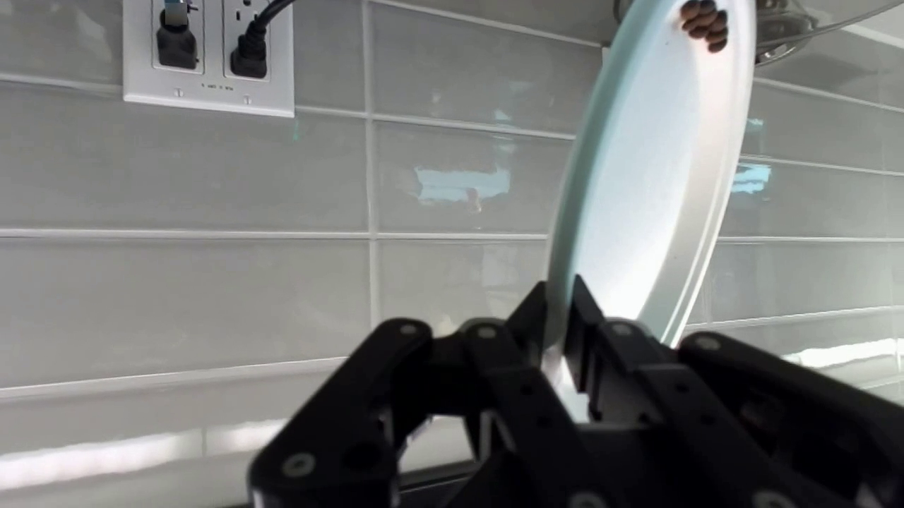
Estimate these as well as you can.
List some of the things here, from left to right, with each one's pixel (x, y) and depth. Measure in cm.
1. black power plug: [176, 44]; 35.5 cm
2. white electrical outlet: [216, 25]; 39.5 cm
3. black power plug: [248, 58]; 38.4 cm

